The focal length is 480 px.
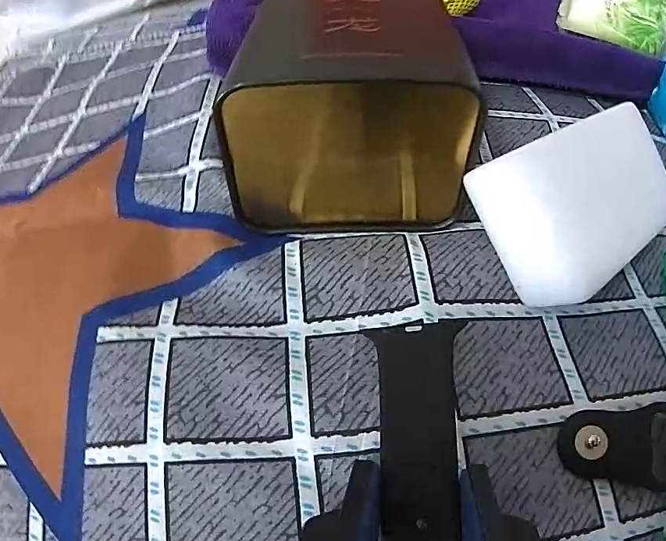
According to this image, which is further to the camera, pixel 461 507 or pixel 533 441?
pixel 533 441

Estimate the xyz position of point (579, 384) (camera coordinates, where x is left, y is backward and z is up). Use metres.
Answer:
(-0.077, -0.133, -0.034)

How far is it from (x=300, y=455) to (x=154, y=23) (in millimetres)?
332

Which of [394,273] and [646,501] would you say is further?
[394,273]

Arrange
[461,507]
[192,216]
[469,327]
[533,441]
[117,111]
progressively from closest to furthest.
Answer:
1. [461,507]
2. [533,441]
3. [469,327]
4. [192,216]
5. [117,111]

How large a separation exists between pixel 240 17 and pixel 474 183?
16.0cm

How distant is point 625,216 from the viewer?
140mm

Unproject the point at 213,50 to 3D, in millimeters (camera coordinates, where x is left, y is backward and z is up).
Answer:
(67, -234, 119)

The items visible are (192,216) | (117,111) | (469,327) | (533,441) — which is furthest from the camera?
(117,111)

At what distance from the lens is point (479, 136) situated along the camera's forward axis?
0.142 m

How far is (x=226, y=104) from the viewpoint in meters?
0.134

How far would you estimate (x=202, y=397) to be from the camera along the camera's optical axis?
0.437ft

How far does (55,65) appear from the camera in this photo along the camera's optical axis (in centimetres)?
28.7

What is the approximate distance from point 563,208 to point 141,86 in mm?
235

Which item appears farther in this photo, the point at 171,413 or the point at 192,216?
the point at 192,216

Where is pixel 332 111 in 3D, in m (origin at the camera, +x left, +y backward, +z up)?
(0.002, -0.136, 0.047)

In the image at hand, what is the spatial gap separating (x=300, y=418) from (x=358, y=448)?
18mm

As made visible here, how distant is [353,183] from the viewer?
159 mm

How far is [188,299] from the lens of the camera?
156 mm

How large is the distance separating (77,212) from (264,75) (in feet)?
0.354

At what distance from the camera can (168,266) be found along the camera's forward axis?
0.543 feet

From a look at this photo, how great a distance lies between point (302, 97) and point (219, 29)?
0.436 ft

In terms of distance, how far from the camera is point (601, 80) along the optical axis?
0.767 ft
